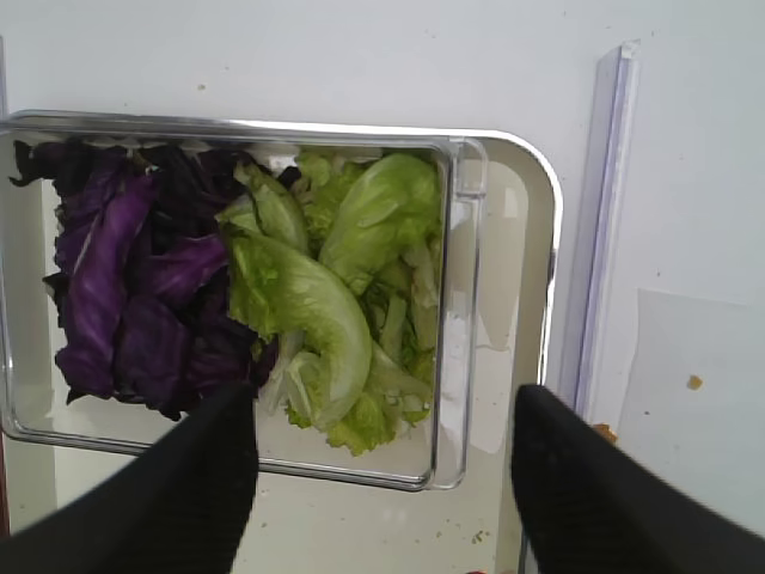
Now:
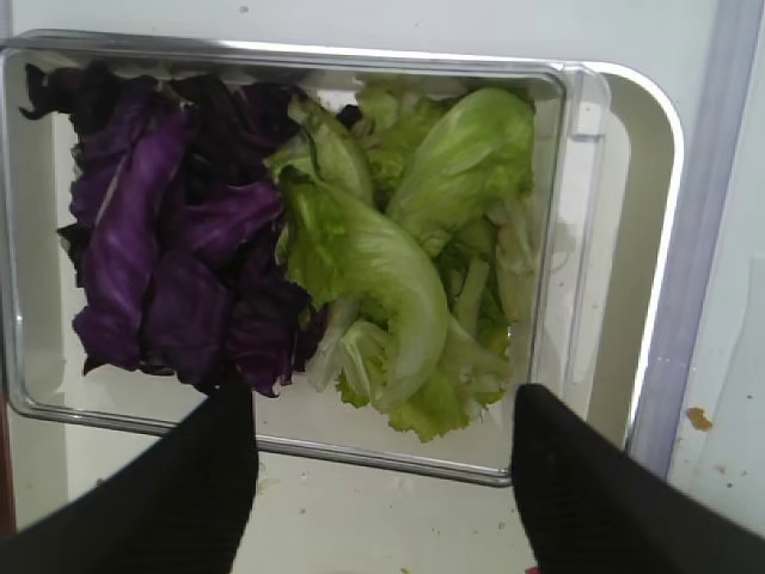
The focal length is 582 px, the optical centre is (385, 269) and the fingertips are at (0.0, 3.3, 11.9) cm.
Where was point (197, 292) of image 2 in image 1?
[160, 329]
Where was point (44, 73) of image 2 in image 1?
[30, 147]
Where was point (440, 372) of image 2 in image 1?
[368, 394]
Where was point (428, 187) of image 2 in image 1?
[348, 237]
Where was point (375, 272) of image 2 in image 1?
[308, 309]
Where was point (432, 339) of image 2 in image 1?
[358, 365]
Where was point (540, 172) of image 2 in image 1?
[442, 223]
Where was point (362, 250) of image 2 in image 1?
[296, 290]
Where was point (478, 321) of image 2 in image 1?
[402, 349]
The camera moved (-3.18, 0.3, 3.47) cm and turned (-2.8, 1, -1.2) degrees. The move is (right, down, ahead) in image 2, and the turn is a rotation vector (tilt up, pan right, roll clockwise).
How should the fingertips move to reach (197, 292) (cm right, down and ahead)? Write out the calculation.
Match in image 1: (160, 329)
Lens distortion: small
With the camera's turn undone = (160, 329) rotated by (2.8, -1, 1.2) degrees = (148, 296)
Shift in x = 148 - 197 = -49 px
Pixels from centre = 148 - 385 = -237 px
Depth = (focal length · move right - pixels from centre · move ahead) / shift = (582 · (-3.18) - (-237) · 3.47) / (-49) = (-1850.76 - (-822.39)) / (-49) = -1028.37 / (-49) = 21.0 cm
Right of the camera = (x - centre x) · depth / focal length = (197 - 385) · 21.0 / 582 = -6.8 cm
Down from the camera = (y - centre y) · depth / focal length = (292 - 269) · 21.0 / 582 = 0.8 cm
From the fingertips = (right, down, depth) - fingertips = (-6.8, 0.8, 21.0) - (0.0, 3.3, 11.9) = (-6.8, -2.5, 9.1) cm
Is that point where the fingertips would close? no
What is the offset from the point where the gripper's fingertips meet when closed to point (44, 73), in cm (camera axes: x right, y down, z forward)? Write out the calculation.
Match in image 1: (30, 147)
Lens distortion: small
With the camera's turn undone = (30, 147) rotated by (2.8, -1, 1.2) degrees = (15, 108)
Shift in y = 108 - 73 = 35 px
Pixels from centre = 108 - 269 = -161 px
Depth = (focal length · move down - pixels from centre · move ahead) / shift = (582 · 0.3 - (-161) · 3.47) / 35 = (174.6 - (-558.67)) / 35 = 733.27 / 35 = 21.0 cm
Right of the camera = (x - centre x) · depth / focal length = (44 - 385) · 21.0 / 582 = -12.3 cm
Down from the camera = (y - centre y) · depth / focal length = (73 - 269) · 21.0 / 582 = -7.1 cm
From the fingertips = (right, down, depth) - fingertips = (-12.3, -7.1, 21.0) - (0.0, 3.3, 11.9) = (-12.3, -10.4, 9.1) cm
Is that point where the fingertips would close? no
